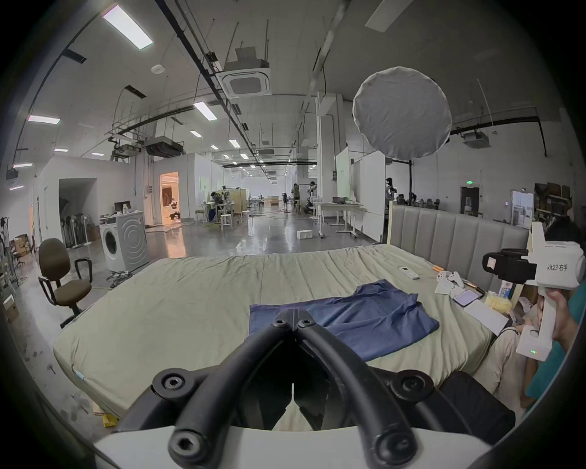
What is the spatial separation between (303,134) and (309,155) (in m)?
1.020

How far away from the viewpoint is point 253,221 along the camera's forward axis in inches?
230.83

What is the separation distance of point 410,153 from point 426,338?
1.448 m

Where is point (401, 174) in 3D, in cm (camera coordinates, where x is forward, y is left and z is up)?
(688.5, -513.6, 287.6)

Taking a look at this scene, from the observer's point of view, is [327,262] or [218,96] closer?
[327,262]

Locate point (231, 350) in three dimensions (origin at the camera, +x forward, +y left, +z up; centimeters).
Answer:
(40.7, 17.7, -33.0)

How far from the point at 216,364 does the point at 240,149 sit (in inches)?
318.81

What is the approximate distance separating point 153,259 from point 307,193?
6.106m

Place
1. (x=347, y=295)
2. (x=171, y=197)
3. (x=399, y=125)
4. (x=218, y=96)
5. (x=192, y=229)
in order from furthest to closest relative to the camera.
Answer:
1. (x=171, y=197)
2. (x=192, y=229)
3. (x=218, y=96)
4. (x=399, y=125)
5. (x=347, y=295)

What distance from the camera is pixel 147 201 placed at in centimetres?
528.3

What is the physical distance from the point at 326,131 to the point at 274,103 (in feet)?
8.024

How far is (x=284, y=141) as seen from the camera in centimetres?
727.3

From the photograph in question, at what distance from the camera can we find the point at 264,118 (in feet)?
21.227

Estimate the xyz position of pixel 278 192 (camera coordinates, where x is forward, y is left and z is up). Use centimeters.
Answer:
(730.5, 62.2, 182.2)

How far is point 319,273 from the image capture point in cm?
92.6

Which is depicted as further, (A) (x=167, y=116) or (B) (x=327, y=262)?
(A) (x=167, y=116)

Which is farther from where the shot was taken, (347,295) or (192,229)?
(192,229)

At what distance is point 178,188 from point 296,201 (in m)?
5.005

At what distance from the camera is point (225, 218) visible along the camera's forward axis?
16.709 feet

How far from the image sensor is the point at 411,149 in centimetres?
115.3

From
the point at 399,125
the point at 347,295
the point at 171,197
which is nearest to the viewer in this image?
the point at 347,295

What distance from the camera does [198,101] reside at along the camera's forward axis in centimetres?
301.2

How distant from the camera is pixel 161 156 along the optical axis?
5.154 m
